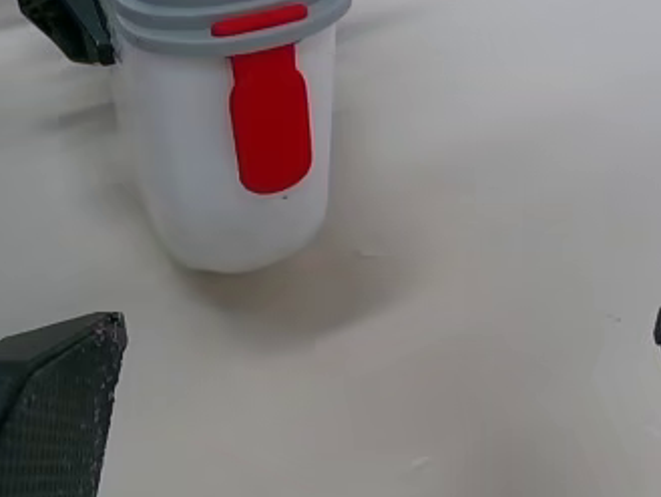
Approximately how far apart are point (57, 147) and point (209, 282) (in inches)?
3.01

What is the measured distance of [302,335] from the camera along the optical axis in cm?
15.9

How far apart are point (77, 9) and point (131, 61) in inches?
2.51

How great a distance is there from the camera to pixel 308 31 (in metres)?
0.146

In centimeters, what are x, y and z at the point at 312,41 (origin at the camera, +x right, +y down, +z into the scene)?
(-0.3, -3.9, 15.1)

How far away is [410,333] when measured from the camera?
158 mm

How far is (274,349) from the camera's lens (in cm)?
15.6

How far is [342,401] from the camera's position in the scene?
5.75 inches

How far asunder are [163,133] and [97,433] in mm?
82

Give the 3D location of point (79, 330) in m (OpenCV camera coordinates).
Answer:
(-0.028, 0.009, 0.087)

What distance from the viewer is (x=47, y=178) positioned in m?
0.206

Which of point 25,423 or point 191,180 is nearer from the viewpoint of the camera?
point 25,423

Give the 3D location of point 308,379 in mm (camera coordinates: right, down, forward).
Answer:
(-4, 25, 150)

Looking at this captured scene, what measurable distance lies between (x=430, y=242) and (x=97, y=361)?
4.00 inches

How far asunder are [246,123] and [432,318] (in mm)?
54

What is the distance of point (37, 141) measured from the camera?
22.2 cm

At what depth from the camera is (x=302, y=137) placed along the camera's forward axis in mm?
161

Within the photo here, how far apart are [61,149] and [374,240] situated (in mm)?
96

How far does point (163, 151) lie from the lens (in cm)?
16.1
